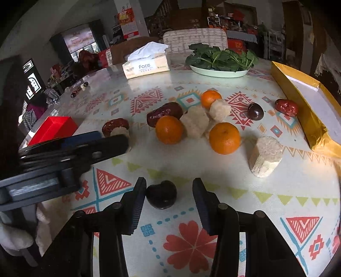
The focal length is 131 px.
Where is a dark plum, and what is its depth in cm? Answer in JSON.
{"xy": [161, 197], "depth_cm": 10.3}
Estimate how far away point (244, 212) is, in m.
0.096
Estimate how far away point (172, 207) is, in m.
0.116
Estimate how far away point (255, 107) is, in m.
0.148
